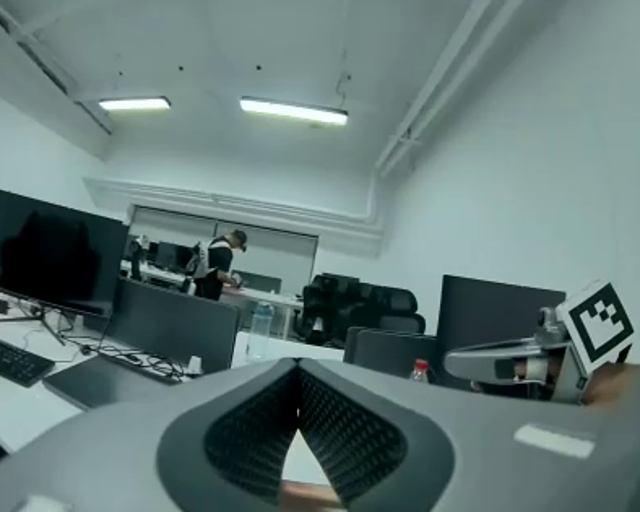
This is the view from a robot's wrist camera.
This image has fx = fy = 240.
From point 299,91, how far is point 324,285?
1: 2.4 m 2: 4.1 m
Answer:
1
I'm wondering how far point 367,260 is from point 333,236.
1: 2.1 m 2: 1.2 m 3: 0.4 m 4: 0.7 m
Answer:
4
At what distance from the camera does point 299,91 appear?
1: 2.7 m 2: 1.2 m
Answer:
1
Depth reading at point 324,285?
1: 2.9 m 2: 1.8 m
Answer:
1
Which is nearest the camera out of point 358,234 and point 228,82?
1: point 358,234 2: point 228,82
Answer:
2
